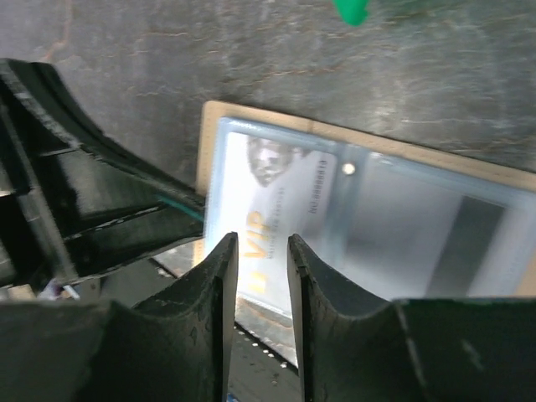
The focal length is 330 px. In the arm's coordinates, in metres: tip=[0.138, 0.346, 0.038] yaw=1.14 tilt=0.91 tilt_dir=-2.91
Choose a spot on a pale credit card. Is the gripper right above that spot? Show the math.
Pale credit card: at (276, 186)
Going straight down, the gripper lands at: (277, 234)
Gap right in the image ≈ 0.000 m
Gap up in the image ≈ 0.023 m
Image right, in the arm's axes = (cos(yaw), sin(yaw)) = (cos(1.14), sin(1.14)) = (0.418, 0.909)
Image up, in the arm's axes = (-sin(yaw), cos(yaw)) = (-0.909, 0.418)
Move = gap right × image right + gap up × image up = 0.000 × (0.418, 0.909) + 0.023 × (-0.909, 0.418) = (-0.021, 0.010) m
New position = tip + move = (0.138, 0.346) + (-0.021, 0.010) = (0.117, 0.356) m
Distance to move = √((-0.021)² + 0.010²) = 0.023 m
Lined up (within 0.02 m)? 0.023 ≥ 0.02, so no
